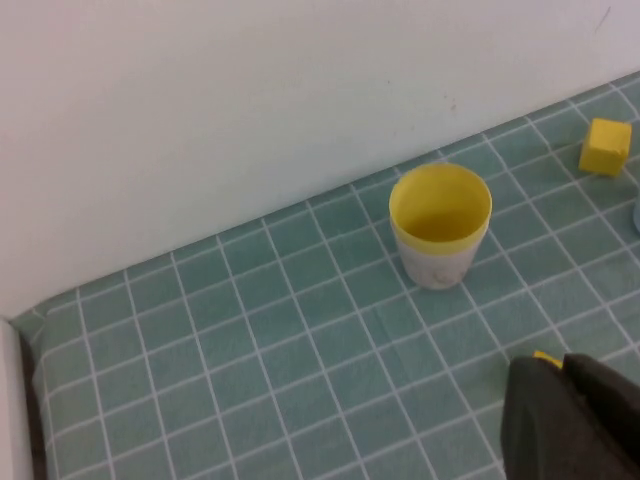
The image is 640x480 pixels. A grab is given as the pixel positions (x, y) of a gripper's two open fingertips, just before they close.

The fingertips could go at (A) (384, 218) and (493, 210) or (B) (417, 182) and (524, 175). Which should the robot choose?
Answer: A

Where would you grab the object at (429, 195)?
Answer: [[385, 221], [495, 222]]

